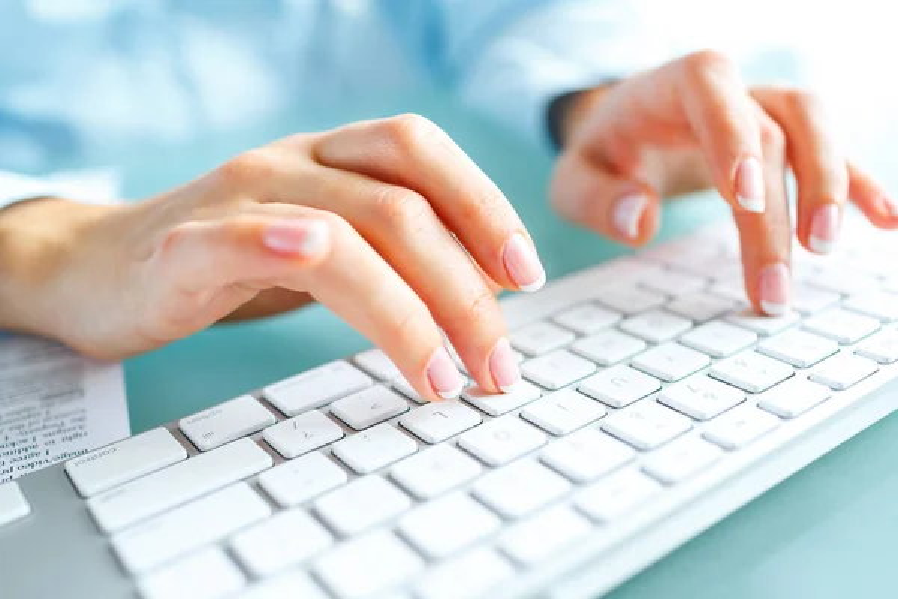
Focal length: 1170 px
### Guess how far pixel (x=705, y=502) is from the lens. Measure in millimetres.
~231mm

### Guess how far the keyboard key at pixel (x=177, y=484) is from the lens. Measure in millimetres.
~236mm

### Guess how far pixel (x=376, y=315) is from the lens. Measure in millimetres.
~258mm

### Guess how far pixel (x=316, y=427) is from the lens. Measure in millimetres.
~255mm

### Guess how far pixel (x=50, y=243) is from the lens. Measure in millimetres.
~330mm

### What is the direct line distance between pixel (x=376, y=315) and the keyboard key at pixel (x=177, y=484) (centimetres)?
~6cm

